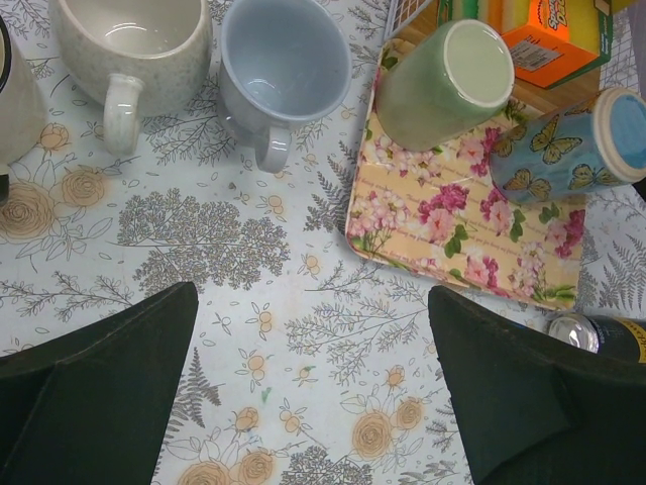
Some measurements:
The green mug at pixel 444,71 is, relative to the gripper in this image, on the right.
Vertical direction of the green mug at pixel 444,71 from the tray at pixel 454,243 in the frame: up
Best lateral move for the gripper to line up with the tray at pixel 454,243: right.
